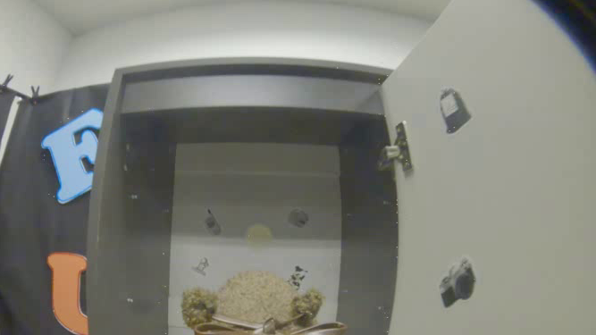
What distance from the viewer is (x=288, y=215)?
55.7 cm

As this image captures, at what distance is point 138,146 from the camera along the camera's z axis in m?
0.397

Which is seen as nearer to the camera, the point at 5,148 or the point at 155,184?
the point at 155,184

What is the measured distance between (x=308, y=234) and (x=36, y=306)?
32.63 inches

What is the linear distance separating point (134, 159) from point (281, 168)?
0.289 m

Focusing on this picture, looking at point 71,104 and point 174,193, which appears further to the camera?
point 71,104

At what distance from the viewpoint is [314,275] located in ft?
1.735

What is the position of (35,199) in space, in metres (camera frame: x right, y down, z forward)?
(-0.794, 0.072, 0.609)

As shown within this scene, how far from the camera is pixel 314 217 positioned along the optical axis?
0.564 m

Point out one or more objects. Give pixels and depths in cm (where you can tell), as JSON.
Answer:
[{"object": "teddy bear", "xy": [264, 332]}, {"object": "open shoe cabinet", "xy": [251, 167], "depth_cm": 57.1}]

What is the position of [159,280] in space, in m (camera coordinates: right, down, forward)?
(-0.240, 0.228, 0.430)

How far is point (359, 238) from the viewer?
0.470 m

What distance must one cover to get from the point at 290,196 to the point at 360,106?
258mm

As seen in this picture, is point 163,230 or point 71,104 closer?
point 163,230

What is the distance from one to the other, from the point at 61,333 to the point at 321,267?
2.558 feet

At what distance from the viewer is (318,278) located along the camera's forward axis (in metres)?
0.529

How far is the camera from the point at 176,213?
0.521m

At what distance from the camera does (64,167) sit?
2.185ft
